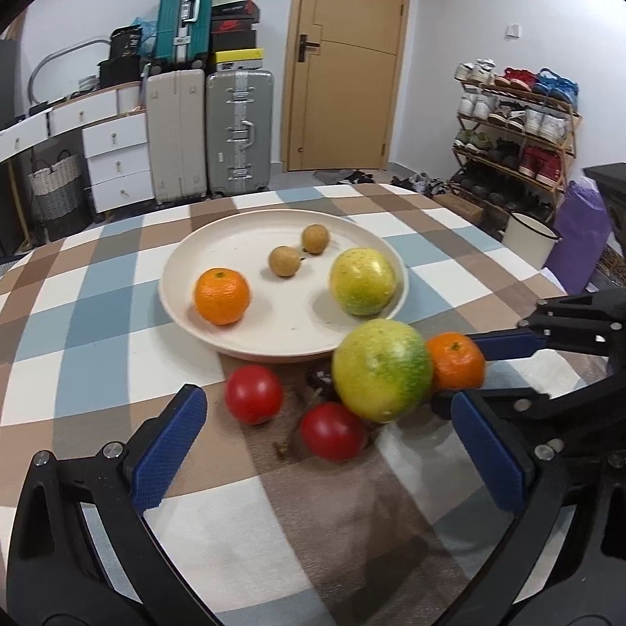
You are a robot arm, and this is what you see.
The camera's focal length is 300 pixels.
- Sweeping your gaze from the left side of the picture, which of the yellow-green fruit near (361,281) or the red tomato near (254,390) would you notice later?
- the yellow-green fruit
- If you numbered the red tomato near (254,390) and the yellow-green fruit near (361,281) from left to right, which would get number 1: the yellow-green fruit near (361,281) or the red tomato near (254,390)?
- the red tomato
